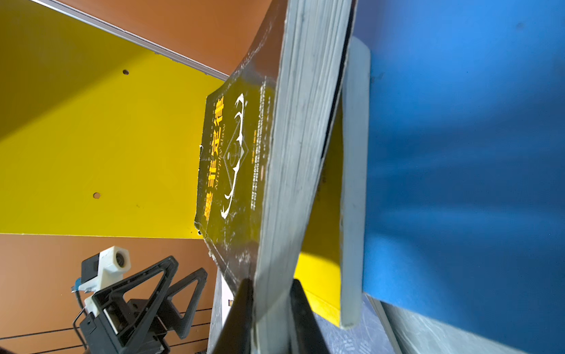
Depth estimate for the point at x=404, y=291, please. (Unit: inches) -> The point at x=404, y=291 sits about 4.2 in away.
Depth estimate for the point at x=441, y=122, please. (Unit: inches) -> The point at x=441, y=122 sits about 4.0 in away.
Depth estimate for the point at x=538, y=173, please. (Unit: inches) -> The point at x=538, y=173 sits about 3.1 in away.
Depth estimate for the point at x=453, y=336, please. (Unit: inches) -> The point at x=453, y=336 sits about 8.2 in away.
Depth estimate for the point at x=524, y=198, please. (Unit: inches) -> The point at x=524, y=198 sits about 3.2 in away.
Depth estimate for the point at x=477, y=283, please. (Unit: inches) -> The point at x=477, y=283 sits about 3.5 in away.
